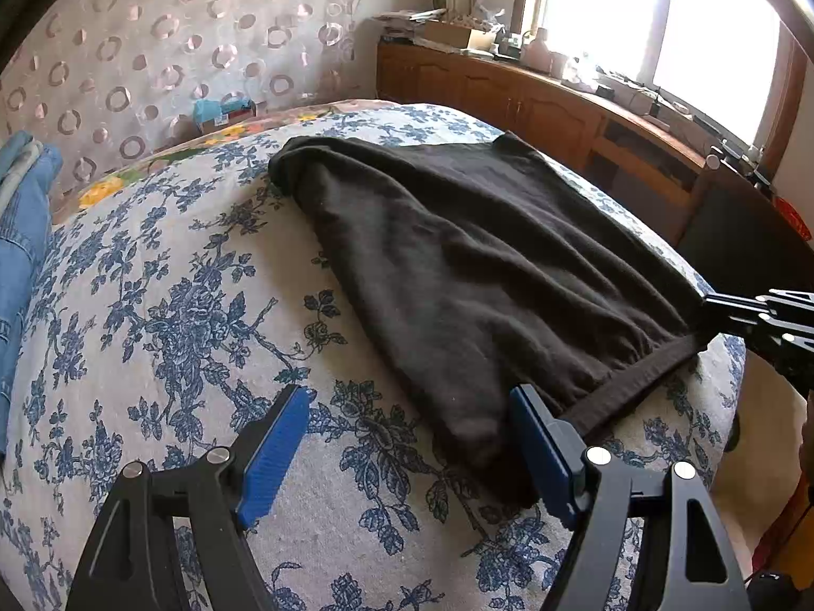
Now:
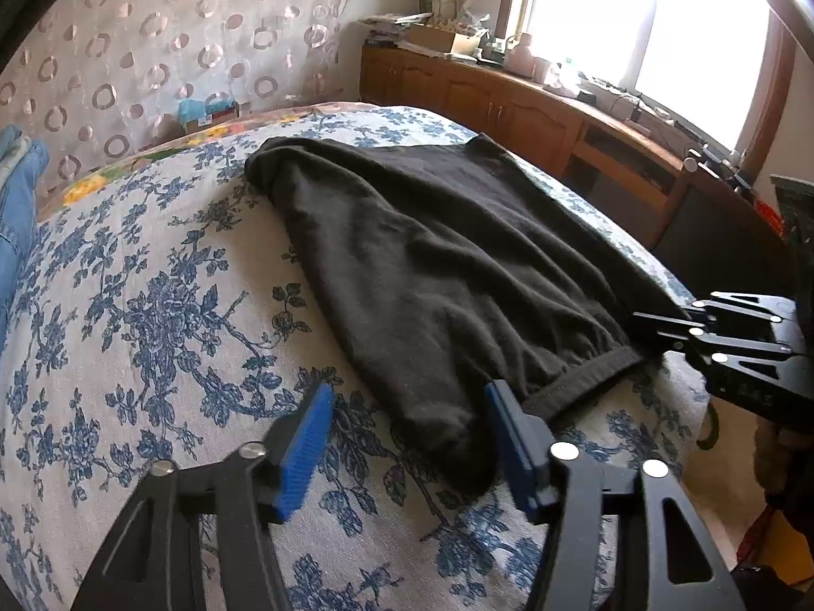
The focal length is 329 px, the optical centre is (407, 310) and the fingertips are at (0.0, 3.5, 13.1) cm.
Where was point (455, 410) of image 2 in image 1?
[498, 421]
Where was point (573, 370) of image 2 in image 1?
[617, 376]
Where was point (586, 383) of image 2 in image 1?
[630, 389]
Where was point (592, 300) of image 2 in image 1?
[631, 304]
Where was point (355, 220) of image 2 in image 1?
[388, 223]
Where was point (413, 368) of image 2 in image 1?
[457, 380]
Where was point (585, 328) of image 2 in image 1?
[626, 332]
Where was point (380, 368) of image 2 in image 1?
[423, 381]
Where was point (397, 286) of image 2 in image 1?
[435, 292]
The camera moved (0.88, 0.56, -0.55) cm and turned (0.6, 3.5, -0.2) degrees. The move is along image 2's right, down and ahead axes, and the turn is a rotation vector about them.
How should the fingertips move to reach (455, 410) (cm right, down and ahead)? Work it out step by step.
Same point in image 1: (498, 421)
Lens distortion: too large to triangulate
Depth by eye ≈ 11.8 cm
Right of the camera = (x - centre x) × depth / focal length = (455 - 407) × 11.8 / 329 = 1.7 cm
Down from the camera = (y - centre y) × depth / focal length = (410 - 310) × 11.8 / 329 = 3.6 cm
Offset = (right, down, depth) - fingertips = (1.7, 3.6, 11.8) - (0.0, 3.5, 13.1) = (1.7, 0.1, -1.3) cm
Is that point where the fingertips would close? yes
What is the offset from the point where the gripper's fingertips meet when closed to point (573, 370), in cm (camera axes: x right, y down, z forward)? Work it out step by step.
Same point in image 1: (617, 376)
Lens distortion: too large to triangulate
Depth by eye ≈ 13.5 cm
Right of the camera ≈ 7.6 cm
Down from the camera ≈ 2.7 cm
Offset = (right, down, depth) - fingertips = (7.6, 2.7, 13.5) - (0.0, 3.5, 13.1) = (7.6, -0.8, 0.4) cm
Is that point where the fingertips would close? no
